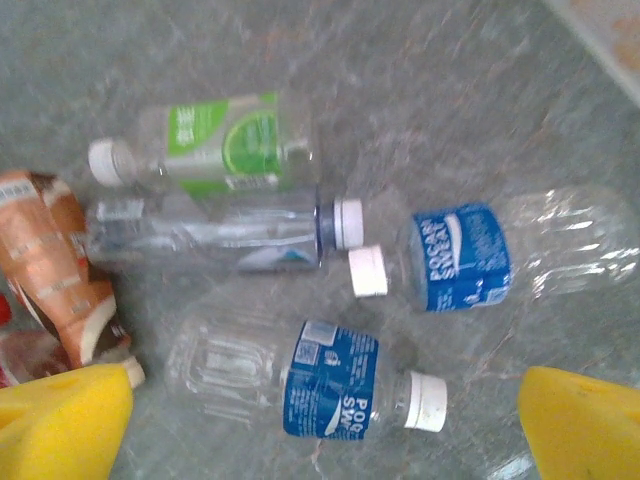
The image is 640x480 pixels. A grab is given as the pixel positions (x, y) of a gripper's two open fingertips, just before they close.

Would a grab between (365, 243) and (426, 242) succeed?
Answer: No

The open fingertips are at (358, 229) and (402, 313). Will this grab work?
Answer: Yes

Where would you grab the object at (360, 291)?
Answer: [[335, 278], [399, 271]]

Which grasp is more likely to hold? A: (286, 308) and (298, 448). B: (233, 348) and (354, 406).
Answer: A

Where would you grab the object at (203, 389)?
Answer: [[304, 451], [311, 304]]

